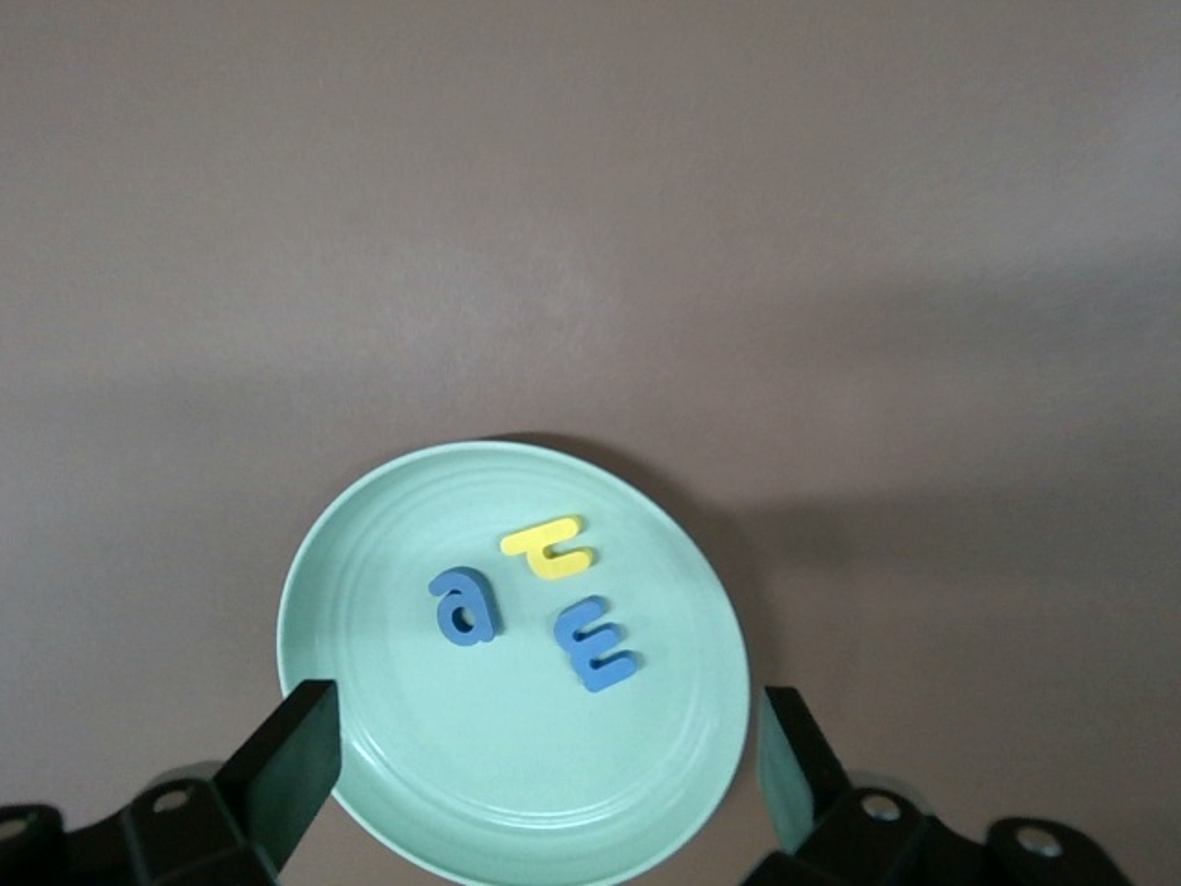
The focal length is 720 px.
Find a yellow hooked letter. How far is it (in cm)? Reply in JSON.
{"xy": [547, 543], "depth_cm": 29.3}
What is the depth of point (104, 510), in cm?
34.1
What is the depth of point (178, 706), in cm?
35.3
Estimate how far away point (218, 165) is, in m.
0.301
